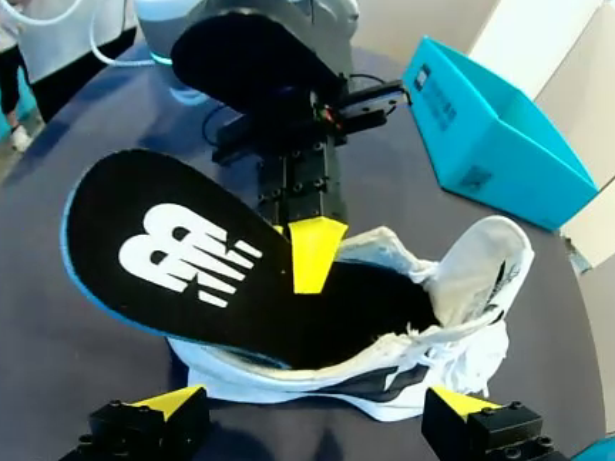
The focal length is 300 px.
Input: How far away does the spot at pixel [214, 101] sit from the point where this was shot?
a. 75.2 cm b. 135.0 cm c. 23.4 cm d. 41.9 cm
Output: d
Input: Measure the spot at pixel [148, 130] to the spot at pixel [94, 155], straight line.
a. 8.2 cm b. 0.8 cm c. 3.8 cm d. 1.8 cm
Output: a
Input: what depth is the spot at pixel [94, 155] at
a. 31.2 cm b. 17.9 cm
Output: a
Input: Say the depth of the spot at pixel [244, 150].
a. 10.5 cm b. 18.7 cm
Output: b
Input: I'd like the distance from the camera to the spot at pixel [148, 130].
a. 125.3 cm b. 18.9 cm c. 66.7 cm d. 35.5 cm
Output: d
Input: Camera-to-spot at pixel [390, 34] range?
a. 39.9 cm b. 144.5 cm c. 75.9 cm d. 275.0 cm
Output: b
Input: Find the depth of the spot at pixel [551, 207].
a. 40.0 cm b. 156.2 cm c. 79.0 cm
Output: a
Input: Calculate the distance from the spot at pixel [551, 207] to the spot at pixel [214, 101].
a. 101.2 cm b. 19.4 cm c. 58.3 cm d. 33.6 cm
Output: c
